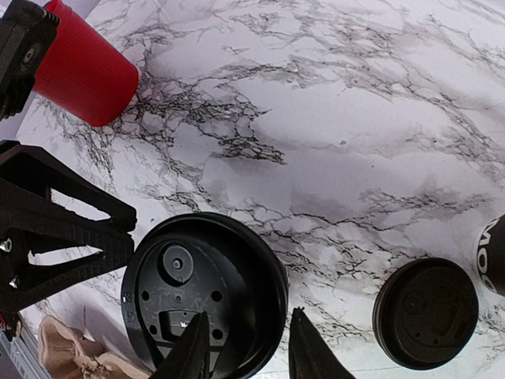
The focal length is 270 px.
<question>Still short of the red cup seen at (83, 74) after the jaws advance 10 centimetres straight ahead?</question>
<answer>yes</answer>
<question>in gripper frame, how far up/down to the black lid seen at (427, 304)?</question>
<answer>down by 5.5 centimetres</answer>
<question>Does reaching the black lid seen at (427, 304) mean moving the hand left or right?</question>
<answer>right</answer>
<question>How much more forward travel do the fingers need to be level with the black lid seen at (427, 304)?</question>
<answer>approximately 3.9 centimetres</answer>
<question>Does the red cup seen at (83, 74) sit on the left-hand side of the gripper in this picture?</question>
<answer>yes</answer>
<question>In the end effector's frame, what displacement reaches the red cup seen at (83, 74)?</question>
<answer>left by 18.2 centimetres; up by 9.1 centimetres; forward by 22.0 centimetres</answer>
